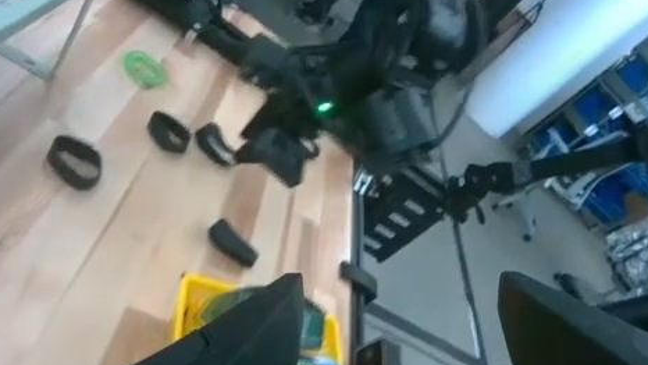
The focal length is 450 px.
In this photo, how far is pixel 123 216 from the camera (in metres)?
0.423

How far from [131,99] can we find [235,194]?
0.504 ft

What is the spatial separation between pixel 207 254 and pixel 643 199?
506.9 cm

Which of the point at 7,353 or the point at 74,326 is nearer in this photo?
the point at 7,353

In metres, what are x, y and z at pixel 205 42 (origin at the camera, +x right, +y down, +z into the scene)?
(-0.173, -0.205, 0.698)

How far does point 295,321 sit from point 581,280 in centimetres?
418.6

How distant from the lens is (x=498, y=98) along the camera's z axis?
4449 mm

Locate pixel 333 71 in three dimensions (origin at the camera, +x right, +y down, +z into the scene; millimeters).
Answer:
(10, -104, 437)

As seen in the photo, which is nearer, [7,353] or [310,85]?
[7,353]

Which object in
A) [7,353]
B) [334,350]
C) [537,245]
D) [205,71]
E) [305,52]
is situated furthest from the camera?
[537,245]

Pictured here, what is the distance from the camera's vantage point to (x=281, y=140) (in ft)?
1.446

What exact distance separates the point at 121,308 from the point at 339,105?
25.9cm

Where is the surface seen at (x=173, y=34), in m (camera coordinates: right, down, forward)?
(-0.208, -0.205, 0.663)

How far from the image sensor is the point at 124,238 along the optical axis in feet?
1.344

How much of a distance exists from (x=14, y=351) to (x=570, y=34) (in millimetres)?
4725

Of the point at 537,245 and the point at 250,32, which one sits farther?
the point at 537,245

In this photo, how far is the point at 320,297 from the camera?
511 mm

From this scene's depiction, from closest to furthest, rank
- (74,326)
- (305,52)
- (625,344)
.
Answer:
(625,344), (74,326), (305,52)

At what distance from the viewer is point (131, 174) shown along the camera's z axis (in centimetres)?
46.0

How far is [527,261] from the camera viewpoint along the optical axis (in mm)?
3255

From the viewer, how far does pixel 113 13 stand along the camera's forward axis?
1.994 ft

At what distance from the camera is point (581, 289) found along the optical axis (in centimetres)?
343.6

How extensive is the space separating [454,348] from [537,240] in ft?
6.730
